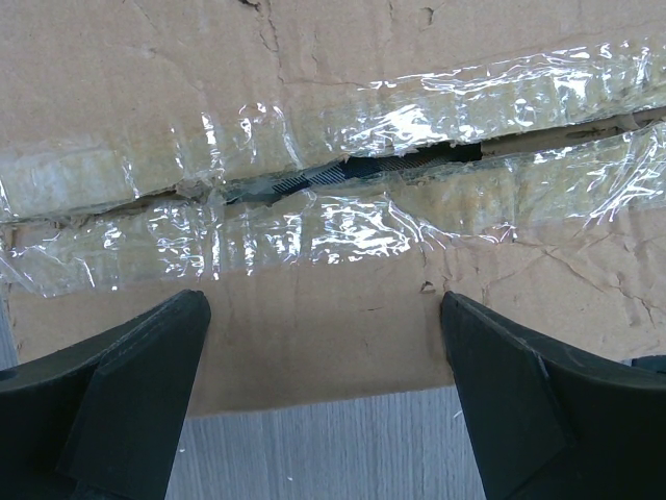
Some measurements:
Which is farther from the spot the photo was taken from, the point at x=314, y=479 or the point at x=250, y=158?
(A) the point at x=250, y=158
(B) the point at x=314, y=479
B
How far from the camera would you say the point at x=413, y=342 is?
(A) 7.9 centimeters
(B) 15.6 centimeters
B
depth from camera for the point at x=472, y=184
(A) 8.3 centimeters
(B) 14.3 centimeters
B
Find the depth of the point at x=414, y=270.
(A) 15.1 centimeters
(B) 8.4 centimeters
A
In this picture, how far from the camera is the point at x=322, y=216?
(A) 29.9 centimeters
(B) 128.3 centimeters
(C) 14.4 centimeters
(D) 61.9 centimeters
C
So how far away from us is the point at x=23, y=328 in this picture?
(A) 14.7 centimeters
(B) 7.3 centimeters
A
